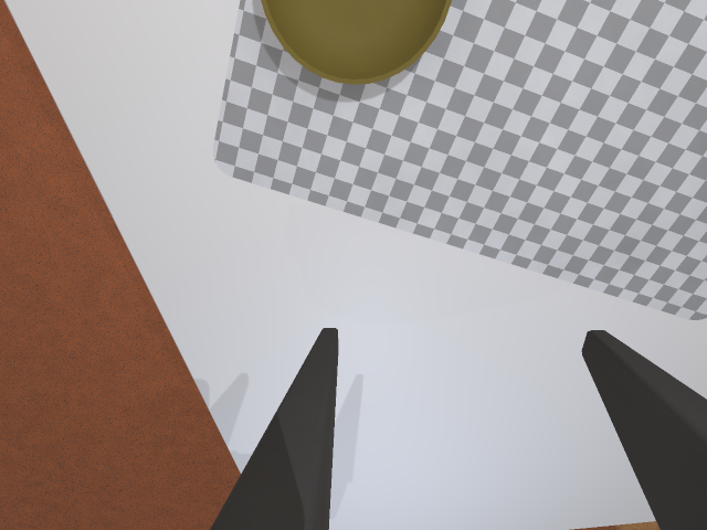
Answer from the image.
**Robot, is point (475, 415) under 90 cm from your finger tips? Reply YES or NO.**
YES

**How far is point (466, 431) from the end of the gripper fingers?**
roughly 39.8 cm

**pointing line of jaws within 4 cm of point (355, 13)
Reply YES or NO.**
NO

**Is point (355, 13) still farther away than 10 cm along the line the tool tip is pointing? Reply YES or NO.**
YES

